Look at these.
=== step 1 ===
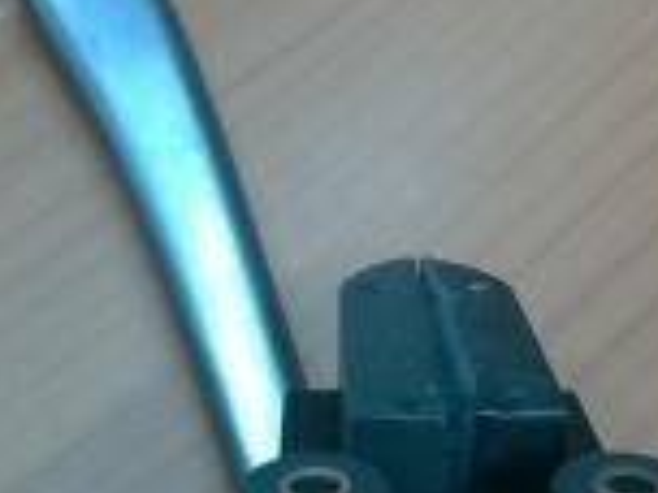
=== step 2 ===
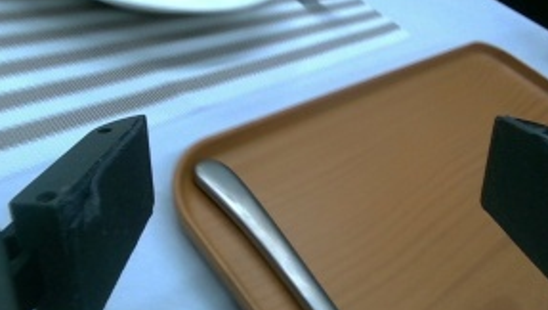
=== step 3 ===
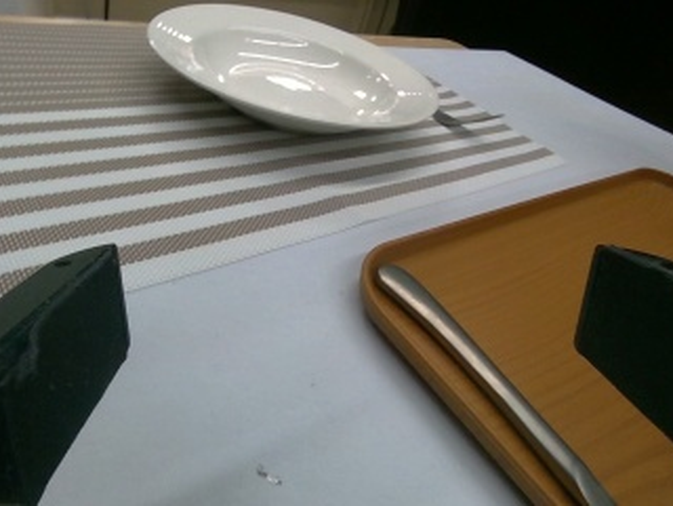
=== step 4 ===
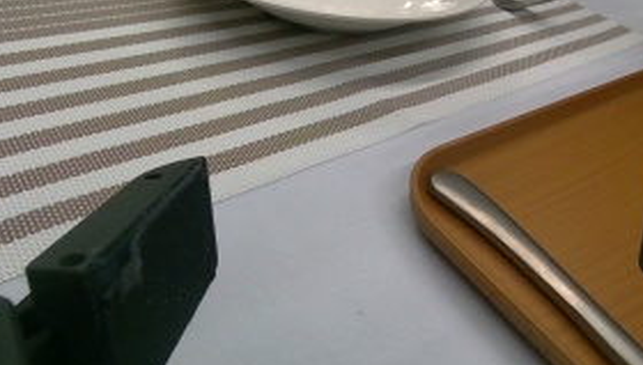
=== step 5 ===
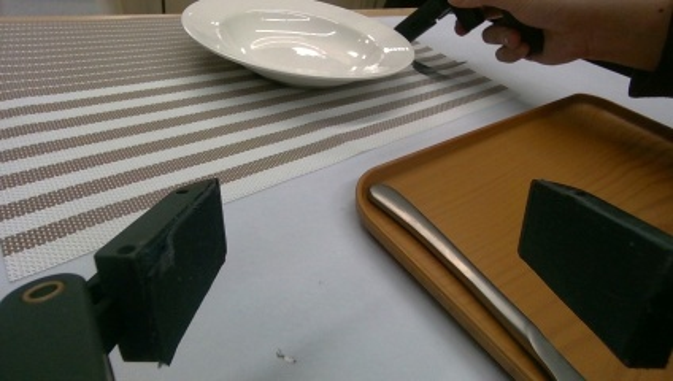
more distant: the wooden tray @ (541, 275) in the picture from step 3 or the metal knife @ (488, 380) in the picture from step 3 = The wooden tray.
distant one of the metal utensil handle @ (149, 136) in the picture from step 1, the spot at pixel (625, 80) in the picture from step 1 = The spot at pixel (625, 80) in the picture from step 1.
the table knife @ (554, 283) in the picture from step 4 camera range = 0.167 m.
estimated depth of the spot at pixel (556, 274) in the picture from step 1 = 0.124 m.
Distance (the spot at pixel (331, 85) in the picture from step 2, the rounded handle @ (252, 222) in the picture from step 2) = 0.145 m.
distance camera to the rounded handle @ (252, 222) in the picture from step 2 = 0.177 m.
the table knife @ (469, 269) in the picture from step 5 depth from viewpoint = 0.171 m.
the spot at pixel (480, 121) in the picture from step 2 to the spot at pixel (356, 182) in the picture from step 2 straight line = 0.146 m.
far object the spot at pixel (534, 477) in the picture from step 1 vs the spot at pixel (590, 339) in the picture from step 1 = The spot at pixel (590, 339) in the picture from step 1.
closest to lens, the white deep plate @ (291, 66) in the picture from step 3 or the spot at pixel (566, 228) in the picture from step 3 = The spot at pixel (566, 228) in the picture from step 3.
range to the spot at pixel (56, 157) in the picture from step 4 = 0.206 m.
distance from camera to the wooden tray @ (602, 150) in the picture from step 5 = 0.313 m.
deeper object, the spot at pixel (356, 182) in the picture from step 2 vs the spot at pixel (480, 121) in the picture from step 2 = The spot at pixel (480, 121) in the picture from step 2.
